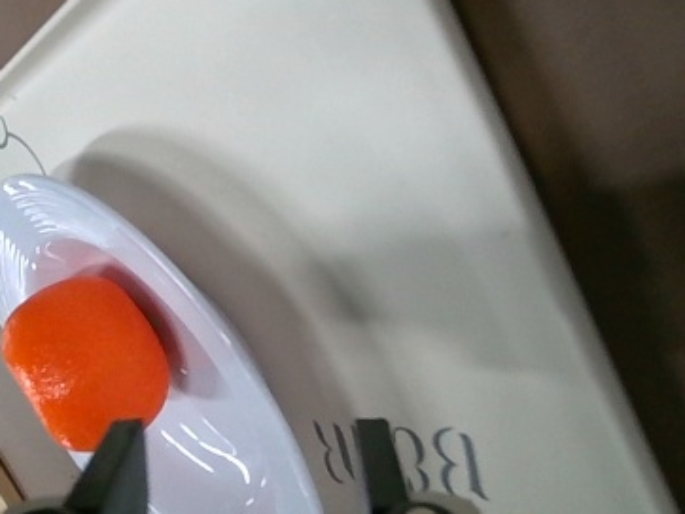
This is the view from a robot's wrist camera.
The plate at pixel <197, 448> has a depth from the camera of 32.1 cm.
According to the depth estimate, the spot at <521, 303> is 19.3 cm from the camera.
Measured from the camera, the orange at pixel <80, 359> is 27.0 cm away.
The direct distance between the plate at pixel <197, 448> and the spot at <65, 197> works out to 13.0 cm.
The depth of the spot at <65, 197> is 24.9 cm.
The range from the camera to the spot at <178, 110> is 24.6 cm.
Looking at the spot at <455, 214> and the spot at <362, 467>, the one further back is the spot at <455, 214>.
